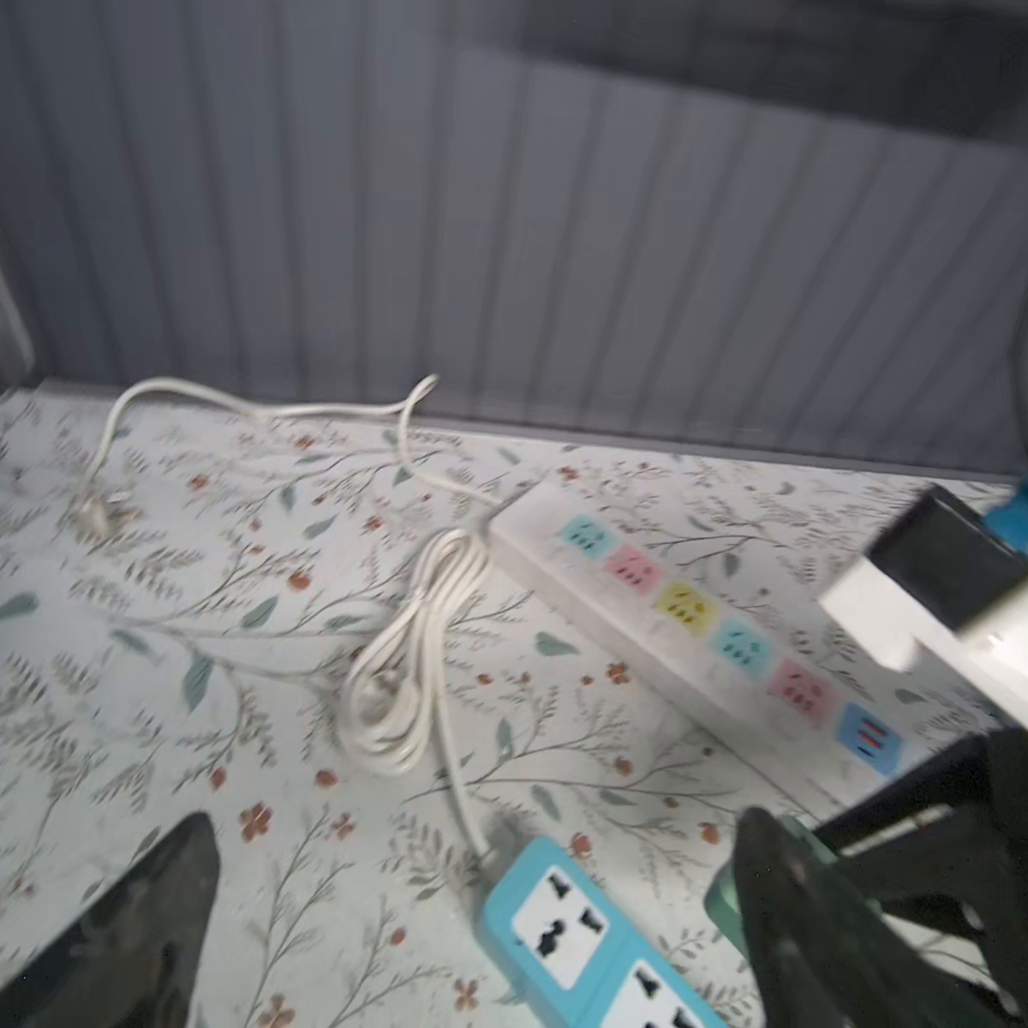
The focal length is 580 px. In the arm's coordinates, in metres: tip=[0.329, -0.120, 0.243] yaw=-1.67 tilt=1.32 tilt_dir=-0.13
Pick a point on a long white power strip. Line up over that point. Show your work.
Long white power strip: at (677, 623)
Where the gripper would land: below the picture
Error right in the picture ≈ 0.165 m
Error up in the picture ≈ 0.209 m
Picture right, in the arm's axes = (cos(yaw), sin(yaw)) = (cos(-1.67), sin(-1.67)) = (-0.099, -0.995)
Picture up, in the arm's axes = (-sin(yaw), cos(yaw)) = (0.995, -0.099)
Move = error right × picture right + error up × picture up = 0.165 × (-0.099, -0.995) + 0.209 × (0.995, -0.099) = (0.192, -0.185) m
Goal = tip + move = (0.329, -0.120) + (0.192, -0.185) = (0.521, -0.305) m
Distance to move = √(0.192² + (-0.185)²) = 0.267 m
Lined up before the move (within 0.02 m)? 0.267 ≥ 0.02, so no
